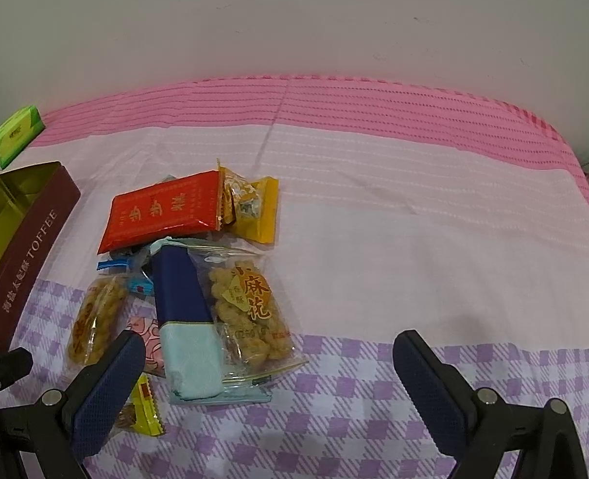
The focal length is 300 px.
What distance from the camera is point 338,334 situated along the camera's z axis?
0.614 ft

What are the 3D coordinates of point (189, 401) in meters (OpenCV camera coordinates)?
(-0.059, 0.094, 0.148)

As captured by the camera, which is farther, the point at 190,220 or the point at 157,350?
the point at 190,220

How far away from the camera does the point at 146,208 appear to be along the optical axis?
21.6 cm

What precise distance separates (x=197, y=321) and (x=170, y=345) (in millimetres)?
23

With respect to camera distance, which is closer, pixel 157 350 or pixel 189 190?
pixel 157 350

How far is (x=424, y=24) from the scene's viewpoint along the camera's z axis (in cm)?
32.3

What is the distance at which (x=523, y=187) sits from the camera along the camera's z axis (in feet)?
0.912

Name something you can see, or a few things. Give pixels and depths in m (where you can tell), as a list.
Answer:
- red packet [164, 213]: 0.210 m
- green tissue pack [13, 135]

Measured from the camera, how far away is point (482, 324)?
7.22 inches

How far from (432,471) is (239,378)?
0.135 m

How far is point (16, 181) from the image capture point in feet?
0.876

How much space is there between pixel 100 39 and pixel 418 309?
61.6 cm

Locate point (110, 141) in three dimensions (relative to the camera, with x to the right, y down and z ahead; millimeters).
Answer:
(-257, -141, 350)

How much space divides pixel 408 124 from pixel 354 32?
16.5cm

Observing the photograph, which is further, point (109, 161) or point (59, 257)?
point (109, 161)

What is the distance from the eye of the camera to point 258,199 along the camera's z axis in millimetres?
234

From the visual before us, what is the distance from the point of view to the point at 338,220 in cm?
24.6
